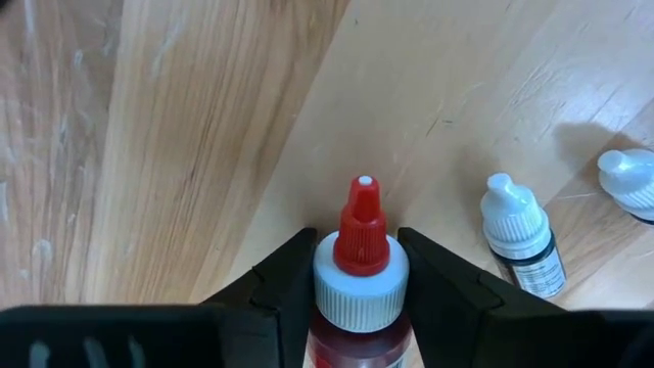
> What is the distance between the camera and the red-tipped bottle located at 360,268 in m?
Roughly 0.084 m
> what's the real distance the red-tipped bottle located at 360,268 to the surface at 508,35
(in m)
Roughly 0.067 m
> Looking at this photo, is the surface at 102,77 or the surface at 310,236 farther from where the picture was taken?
The surface at 310,236
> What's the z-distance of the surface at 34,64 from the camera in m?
Roughly 0.074 m
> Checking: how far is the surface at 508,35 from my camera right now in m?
Roughly 0.079 m
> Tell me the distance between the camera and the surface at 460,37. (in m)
Roughly 0.078 m
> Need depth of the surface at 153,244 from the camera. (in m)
Roughly 0.107 m
